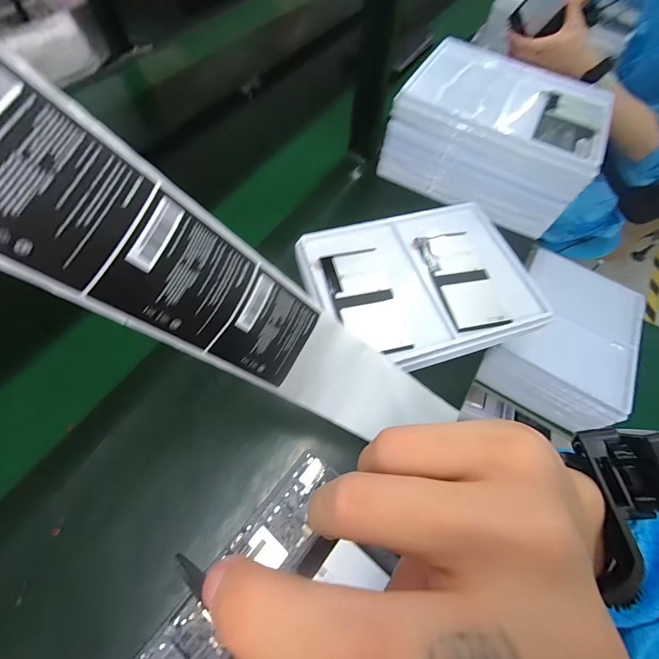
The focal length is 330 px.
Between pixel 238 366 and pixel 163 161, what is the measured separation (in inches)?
21.89

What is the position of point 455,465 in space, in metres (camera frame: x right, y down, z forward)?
(0.037, 0.040, 0.097)

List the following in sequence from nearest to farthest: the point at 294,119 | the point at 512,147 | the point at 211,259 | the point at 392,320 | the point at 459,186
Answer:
the point at 211,259, the point at 392,320, the point at 512,147, the point at 459,186, the point at 294,119

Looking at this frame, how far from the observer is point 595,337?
0.66 metres

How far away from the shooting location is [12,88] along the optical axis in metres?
0.15

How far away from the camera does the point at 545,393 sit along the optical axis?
629 mm

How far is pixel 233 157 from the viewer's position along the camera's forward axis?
2.204 ft

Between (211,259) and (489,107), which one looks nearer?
(211,259)

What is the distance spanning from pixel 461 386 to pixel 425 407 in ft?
0.23

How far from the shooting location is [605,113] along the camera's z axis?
52.9 cm

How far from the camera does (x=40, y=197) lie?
154mm

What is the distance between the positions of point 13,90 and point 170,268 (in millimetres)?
98

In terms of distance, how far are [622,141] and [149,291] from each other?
905 mm

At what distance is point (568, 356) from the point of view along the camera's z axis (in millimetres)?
643

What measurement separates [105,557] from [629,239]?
1.93m

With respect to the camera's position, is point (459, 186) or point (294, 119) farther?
point (294, 119)

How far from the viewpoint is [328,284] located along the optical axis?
47.7cm

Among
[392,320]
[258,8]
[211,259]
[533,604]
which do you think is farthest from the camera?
[258,8]

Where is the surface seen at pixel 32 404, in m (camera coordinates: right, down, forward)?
(-0.374, 0.094, 0.413)

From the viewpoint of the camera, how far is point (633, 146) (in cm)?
64.1

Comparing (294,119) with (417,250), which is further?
(294,119)

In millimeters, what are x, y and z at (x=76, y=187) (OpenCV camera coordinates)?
(-126, -71, 164)

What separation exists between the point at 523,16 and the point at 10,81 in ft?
2.63
